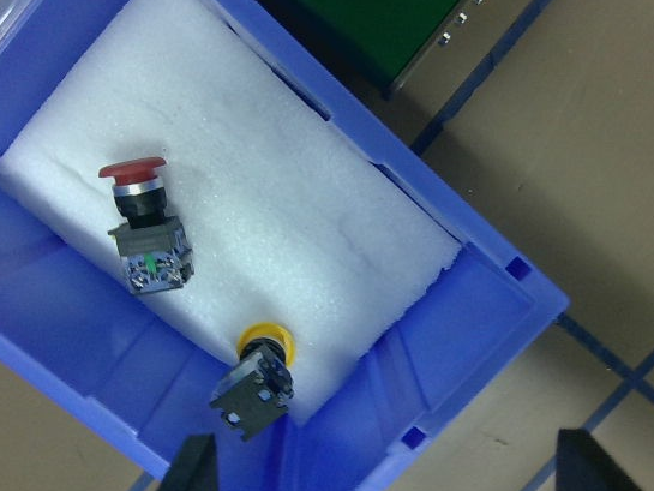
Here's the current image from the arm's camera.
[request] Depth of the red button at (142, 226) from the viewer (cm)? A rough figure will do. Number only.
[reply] 33
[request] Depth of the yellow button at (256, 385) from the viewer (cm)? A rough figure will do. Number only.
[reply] 30
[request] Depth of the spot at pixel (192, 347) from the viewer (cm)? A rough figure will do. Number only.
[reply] 38
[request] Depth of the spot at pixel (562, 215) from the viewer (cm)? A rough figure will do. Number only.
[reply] 39
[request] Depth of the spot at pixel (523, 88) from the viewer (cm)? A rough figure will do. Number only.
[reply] 38
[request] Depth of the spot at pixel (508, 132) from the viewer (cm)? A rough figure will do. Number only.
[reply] 38
